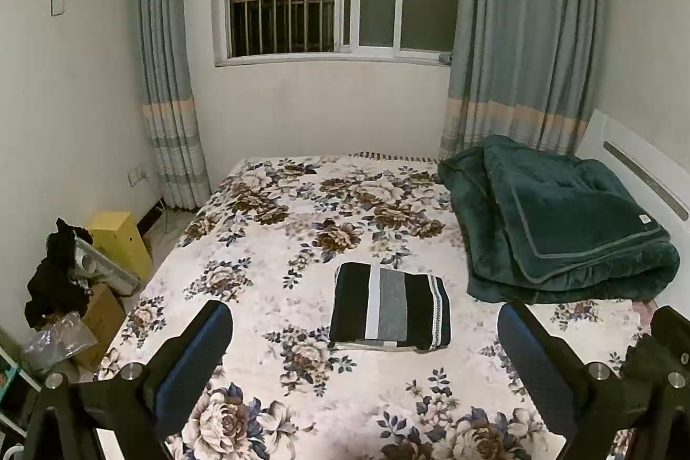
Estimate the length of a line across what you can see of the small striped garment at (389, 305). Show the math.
Actual size ≈ 29.7 cm
Edges: (334, 304), (449, 308)
Size in the image = sqrt((449 - 334)^2 + (308 - 304)^2) = 115 px
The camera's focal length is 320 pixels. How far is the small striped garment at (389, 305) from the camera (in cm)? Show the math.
Depth = focal length * actual size / size in the image = 320 * 29.7 / 115 = 82.6 cm
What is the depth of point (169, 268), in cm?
96.2
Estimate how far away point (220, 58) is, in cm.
164.3
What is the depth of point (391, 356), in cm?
74.1
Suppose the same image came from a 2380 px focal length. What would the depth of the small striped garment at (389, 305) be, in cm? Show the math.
Depth = focal length * actual size / size in the image = 2380 * 29.7 / 115 = 614.7 cm
